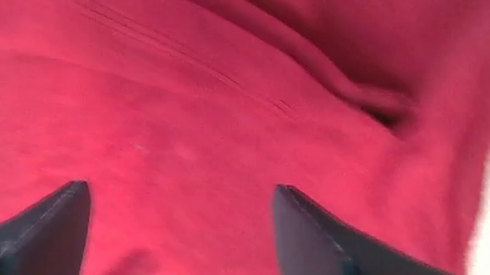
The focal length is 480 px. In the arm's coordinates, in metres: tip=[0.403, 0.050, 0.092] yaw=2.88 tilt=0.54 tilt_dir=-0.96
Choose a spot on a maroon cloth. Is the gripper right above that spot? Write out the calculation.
Maroon cloth: at (187, 27)
Going straight down, the gripper lands at: (251, 97)
Offset right in the picture ≈ -0.030 m
Offset up in the picture ≈ 0.027 m
Picture right, in the arm's axes = (cos(yaw), sin(yaw)) = (cos(2.88), sin(2.88)) = (-0.966, 0.259)
Picture up, in the arm's axes = (-sin(yaw), cos(yaw)) = (-0.259, -0.966)
Move = offset right × picture right + offset up × picture up = -0.030 × (-0.966, 0.259) + 0.027 × (-0.259, -0.966) = (0.022, -0.034) m
Goal = tip + move = (0.403, 0.050) + (0.022, -0.034) = (0.425, 0.016) m
Length of the move = √(0.022² + (-0.034)²) = 0.040 m
Lined up (within 0.02 m)? 0.040 ≥ 0.02, so no
